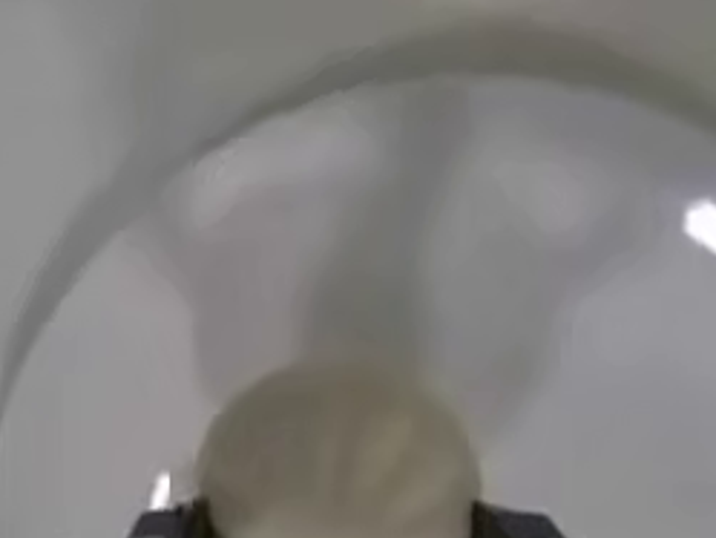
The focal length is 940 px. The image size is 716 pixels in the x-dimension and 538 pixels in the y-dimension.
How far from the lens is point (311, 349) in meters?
0.293

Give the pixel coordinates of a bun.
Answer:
(332,481)

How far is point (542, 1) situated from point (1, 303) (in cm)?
19.6

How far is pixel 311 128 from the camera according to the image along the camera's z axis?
0.952ft

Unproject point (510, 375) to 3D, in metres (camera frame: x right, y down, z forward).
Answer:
(0.048, 0.034, 0.301)

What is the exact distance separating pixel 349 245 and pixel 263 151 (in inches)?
1.55

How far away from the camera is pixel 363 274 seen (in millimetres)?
295

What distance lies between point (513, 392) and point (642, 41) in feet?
0.392

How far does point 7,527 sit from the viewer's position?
0.283m

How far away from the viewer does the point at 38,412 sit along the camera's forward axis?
0.283 metres

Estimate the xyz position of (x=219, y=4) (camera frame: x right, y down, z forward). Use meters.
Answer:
(-0.044, -0.083, 0.295)

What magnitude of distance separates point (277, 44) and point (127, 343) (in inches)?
4.11

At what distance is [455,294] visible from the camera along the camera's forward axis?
299 mm

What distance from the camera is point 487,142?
0.297 m

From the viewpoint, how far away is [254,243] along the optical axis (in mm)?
290
